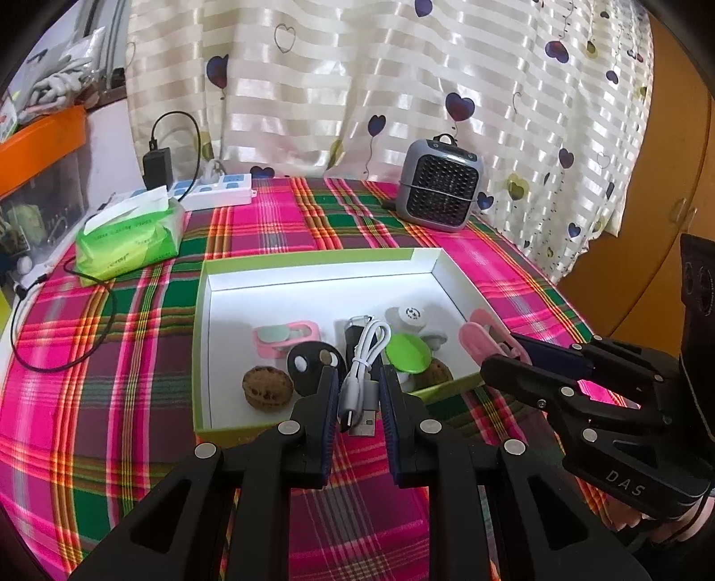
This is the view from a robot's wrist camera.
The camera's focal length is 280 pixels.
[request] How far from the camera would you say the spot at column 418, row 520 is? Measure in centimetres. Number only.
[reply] 12.7
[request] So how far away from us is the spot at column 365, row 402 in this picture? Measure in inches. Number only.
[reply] 4.5
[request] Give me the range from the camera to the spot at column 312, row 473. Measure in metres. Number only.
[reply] 0.066
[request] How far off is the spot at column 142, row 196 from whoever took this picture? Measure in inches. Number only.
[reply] 8.6
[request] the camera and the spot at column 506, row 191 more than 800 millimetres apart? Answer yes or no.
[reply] No
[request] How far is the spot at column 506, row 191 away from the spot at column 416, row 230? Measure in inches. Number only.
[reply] 15.7
